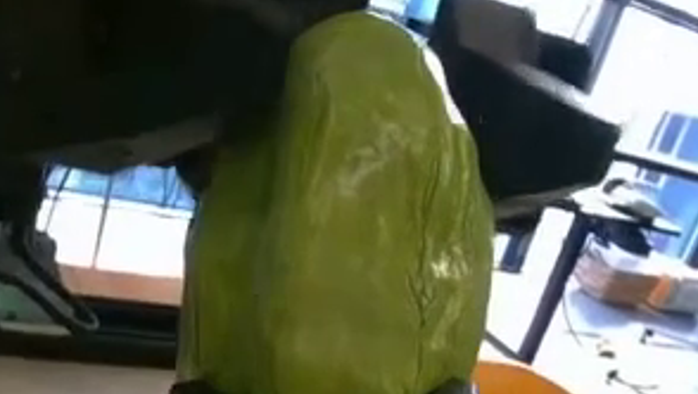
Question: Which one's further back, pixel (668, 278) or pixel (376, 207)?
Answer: Probably pixel (668, 278).

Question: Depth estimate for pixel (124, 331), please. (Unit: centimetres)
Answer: Roughly 53.4 centimetres from the viewpoint.

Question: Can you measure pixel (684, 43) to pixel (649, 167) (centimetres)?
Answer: 74.8 centimetres or so.

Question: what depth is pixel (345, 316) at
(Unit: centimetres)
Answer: I'd say 8.9 centimetres.

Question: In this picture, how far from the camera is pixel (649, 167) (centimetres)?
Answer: About 510.5 centimetres.

